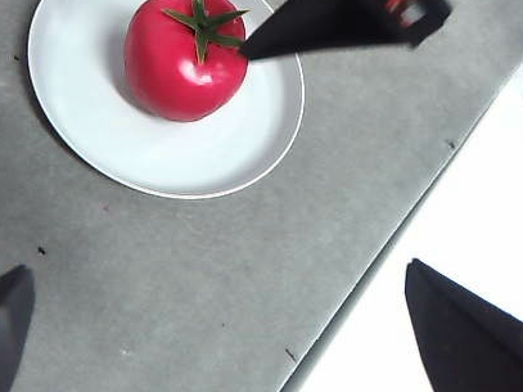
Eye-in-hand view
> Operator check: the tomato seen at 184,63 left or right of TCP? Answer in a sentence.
To center on the tomato seen at 184,63, the arm must translate left.
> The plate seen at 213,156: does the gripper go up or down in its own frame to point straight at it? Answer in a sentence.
In the end effector's frame, the vertical direction toward the plate seen at 213,156 is down.
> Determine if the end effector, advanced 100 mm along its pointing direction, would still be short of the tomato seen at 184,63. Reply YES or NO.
YES
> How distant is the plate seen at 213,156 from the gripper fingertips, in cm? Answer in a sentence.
From the fingertips, the distance to the plate seen at 213,156 comes to 26.1 cm.
